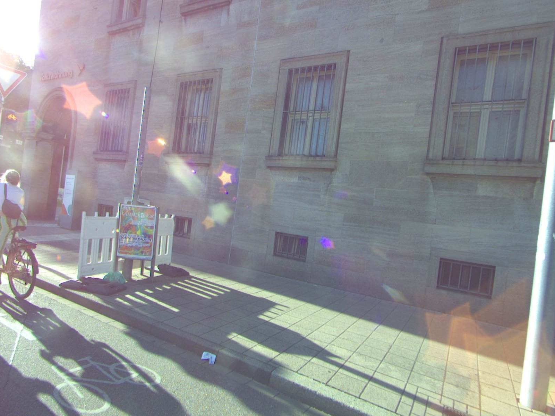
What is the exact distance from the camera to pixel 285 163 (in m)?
7.66

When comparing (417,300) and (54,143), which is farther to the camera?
(54,143)

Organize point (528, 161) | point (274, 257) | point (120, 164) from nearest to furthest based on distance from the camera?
point (528, 161) → point (274, 257) → point (120, 164)

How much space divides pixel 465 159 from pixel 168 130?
7.42 meters

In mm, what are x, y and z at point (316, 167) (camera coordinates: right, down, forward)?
(813, -809, 7300)

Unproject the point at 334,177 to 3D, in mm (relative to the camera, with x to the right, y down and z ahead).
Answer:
(1184, -607, 7211)

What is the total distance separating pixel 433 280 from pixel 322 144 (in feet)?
11.6

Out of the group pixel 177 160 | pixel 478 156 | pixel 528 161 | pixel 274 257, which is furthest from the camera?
pixel 177 160

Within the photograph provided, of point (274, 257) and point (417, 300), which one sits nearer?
point (417, 300)

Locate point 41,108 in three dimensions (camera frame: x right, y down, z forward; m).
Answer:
(-9.25, -3.76, 13.05)

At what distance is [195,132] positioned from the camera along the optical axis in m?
9.11

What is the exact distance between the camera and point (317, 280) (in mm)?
7185

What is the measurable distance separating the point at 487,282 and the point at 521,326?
774 millimetres

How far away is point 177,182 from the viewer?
9.35 meters

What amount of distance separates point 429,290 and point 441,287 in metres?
0.22

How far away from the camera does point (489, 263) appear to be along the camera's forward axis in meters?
5.84

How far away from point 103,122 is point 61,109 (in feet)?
13.2

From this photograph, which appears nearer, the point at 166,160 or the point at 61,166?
the point at 166,160

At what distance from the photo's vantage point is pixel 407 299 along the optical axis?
636 cm

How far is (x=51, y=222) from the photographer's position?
13.0 meters

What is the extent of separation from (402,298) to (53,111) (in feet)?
46.7

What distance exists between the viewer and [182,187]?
9219 millimetres

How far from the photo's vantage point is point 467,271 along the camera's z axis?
615 cm
